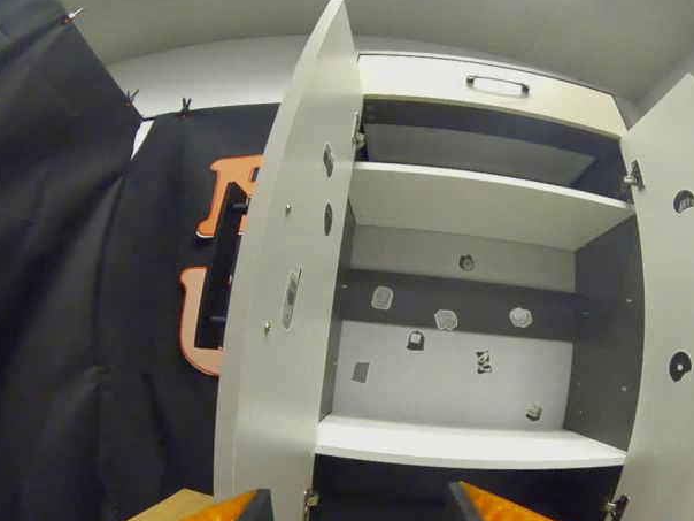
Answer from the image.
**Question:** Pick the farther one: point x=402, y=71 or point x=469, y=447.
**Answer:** point x=402, y=71

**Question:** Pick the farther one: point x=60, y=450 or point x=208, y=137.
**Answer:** point x=208, y=137

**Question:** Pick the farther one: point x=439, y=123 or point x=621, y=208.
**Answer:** point x=439, y=123

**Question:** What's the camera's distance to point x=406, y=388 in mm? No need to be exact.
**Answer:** 688

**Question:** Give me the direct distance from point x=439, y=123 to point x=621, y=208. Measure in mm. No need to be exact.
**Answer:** 372

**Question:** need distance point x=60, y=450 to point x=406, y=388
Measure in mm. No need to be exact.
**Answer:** 842

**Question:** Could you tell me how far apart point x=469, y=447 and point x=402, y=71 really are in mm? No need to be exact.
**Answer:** 751

